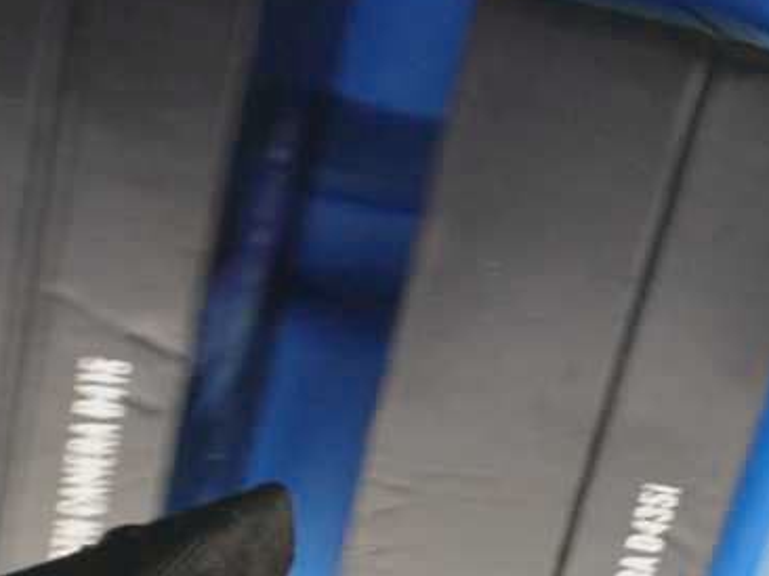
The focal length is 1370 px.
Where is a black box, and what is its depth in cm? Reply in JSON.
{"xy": [639, 169], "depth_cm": 17.6}
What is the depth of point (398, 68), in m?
0.25
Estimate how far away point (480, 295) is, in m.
0.18
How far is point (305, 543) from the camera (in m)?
0.29
